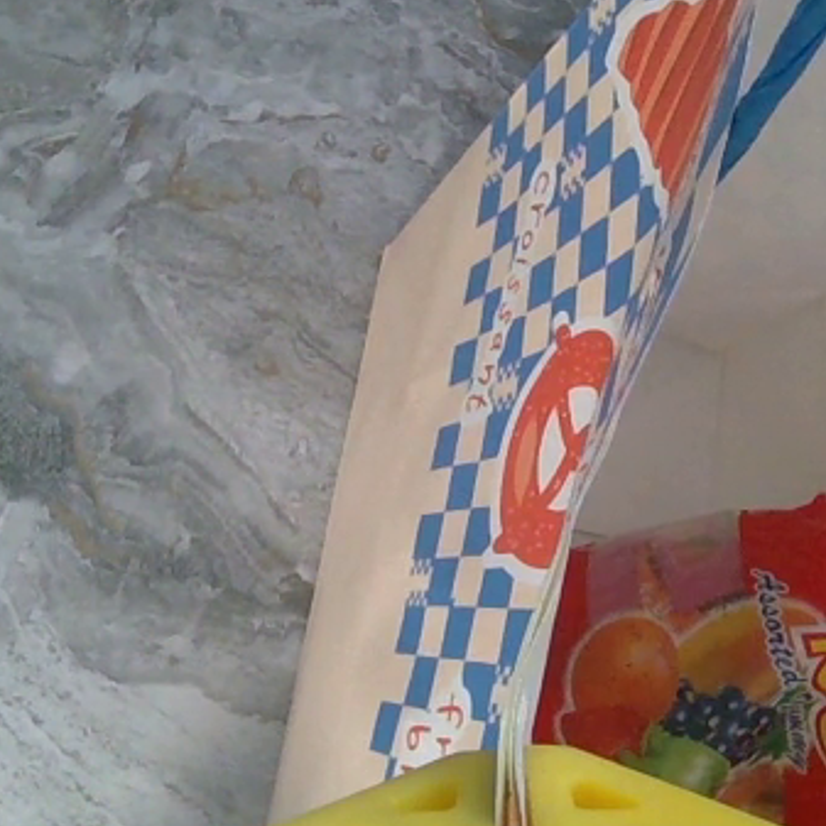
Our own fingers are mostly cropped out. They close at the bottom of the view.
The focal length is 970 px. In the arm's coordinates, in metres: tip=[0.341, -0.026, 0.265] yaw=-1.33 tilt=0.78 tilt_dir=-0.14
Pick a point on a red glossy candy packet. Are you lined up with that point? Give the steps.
Red glossy candy packet: at (719, 645)
Going straight down, the gripper lands at: (253, 728)
Error right in the picture: about 0.119 m
Error up in the picture: about 0.025 m
Picture right, in the arm's axes = (cos(yaw), sin(yaw)) = (cos(-1.33), sin(-1.33)) = (0.238, -0.971)
Picture up, in the arm's axes = (-sin(yaw), cos(yaw)) = (0.971, 0.238)
Move = error right * picture right + error up * picture up = 0.119 * (0.238, -0.971) + 0.025 * (0.971, 0.238) = (0.053, -0.110) m
New position = tip + move = (0.341, -0.026) + (0.053, -0.110) = (0.394, -0.136) m
Length of the move = sqrt(0.053^2 + (-0.110)^2) = 0.122 m
Lined up (within 0.02 m)? 0.122 >= 0.02, so no
